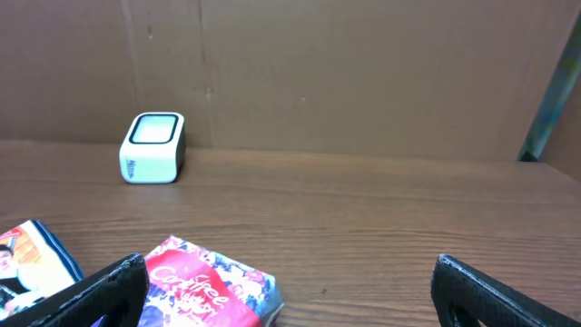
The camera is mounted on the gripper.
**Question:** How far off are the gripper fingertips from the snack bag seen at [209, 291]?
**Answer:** 6 inches.

